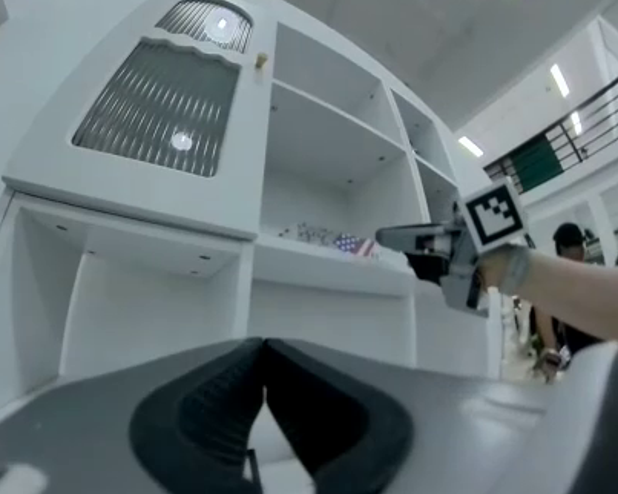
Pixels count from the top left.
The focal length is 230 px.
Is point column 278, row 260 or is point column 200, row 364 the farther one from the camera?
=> Point column 278, row 260.
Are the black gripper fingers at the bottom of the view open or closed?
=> Closed, tips together
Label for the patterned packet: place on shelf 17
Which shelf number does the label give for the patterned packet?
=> The label says it goes on shelf 17.
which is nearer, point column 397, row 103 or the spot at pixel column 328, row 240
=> The spot at pixel column 328, row 240.
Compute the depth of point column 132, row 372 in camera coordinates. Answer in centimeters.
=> 5.9 cm.
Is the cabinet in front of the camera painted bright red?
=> No, the cabinet is white.
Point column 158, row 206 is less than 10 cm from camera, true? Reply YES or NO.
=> NO.
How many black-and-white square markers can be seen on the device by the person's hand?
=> One
